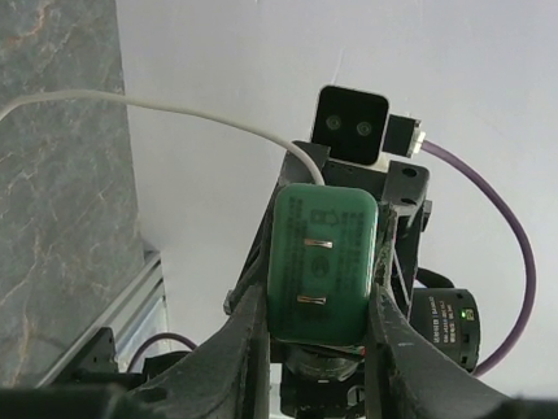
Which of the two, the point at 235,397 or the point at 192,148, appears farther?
the point at 192,148

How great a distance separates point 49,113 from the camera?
479 millimetres

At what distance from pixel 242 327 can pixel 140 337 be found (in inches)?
24.53

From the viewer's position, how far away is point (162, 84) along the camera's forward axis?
2.282 feet

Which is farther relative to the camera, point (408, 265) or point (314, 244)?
point (408, 265)

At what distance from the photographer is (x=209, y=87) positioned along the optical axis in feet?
2.279

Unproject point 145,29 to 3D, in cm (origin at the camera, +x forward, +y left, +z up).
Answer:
(67.8, 16.9, 23.0)

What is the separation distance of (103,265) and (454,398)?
22.03 inches

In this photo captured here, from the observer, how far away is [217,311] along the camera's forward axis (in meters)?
0.793

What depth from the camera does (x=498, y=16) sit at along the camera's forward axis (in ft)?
2.075

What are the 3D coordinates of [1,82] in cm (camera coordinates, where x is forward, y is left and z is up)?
(41.1, 21.0, 9.6)

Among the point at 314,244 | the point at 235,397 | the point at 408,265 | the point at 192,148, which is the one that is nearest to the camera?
the point at 235,397

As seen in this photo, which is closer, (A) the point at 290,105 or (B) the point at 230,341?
(B) the point at 230,341

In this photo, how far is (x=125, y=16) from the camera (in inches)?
26.52

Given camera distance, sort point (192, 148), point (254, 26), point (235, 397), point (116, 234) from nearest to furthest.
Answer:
point (235, 397) → point (116, 234) → point (254, 26) → point (192, 148)

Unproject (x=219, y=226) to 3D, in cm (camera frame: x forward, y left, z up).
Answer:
(75.3, 8.5, -2.5)

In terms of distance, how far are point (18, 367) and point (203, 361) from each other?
0.393 metres

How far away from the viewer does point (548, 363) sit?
0.746m

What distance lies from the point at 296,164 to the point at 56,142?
324 millimetres

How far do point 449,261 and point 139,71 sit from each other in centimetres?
49.7

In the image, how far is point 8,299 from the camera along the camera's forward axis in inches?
16.16

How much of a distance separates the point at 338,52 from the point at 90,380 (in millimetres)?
485

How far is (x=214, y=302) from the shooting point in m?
0.788
